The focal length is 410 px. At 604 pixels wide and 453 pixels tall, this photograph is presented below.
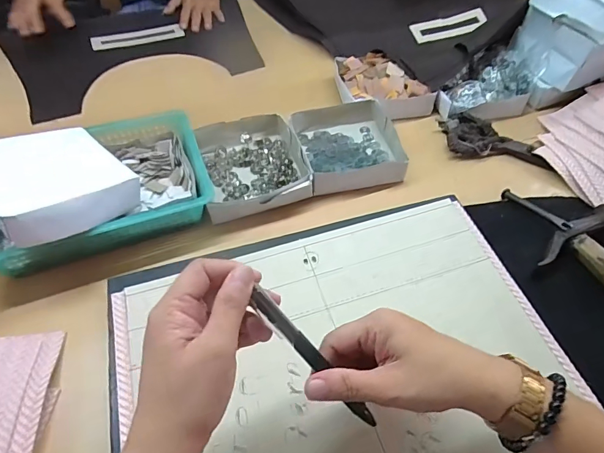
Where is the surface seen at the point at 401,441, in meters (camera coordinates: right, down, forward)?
(0.082, 0.176, 0.334)

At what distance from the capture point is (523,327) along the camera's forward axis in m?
0.393

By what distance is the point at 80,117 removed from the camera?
2.112ft

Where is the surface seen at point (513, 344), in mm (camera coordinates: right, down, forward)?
(204, 114, 386)

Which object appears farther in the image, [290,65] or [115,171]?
[290,65]

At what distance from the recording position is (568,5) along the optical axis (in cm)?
55.0

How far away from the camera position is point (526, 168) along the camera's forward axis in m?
0.548

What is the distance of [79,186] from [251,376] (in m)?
0.257

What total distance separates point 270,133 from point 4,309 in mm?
369

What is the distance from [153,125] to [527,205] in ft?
1.597

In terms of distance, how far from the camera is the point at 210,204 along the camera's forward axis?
49.2cm

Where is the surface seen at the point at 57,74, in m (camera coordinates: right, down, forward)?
(-0.397, -0.248, 0.706)

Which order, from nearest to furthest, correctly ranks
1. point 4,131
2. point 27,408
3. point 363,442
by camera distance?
point 363,442 < point 27,408 < point 4,131

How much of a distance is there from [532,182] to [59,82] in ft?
2.421

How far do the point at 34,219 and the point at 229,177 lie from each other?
8.92 inches

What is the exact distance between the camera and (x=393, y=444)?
332 mm

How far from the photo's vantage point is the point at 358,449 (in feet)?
1.083

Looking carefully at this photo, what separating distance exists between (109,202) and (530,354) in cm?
44.4

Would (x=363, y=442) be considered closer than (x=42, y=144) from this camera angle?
Yes

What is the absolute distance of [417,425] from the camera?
0.341 metres

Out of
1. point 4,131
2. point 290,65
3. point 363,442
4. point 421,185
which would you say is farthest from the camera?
point 290,65

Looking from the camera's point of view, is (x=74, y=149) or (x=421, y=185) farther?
(x=421, y=185)

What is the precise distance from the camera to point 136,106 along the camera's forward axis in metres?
0.660
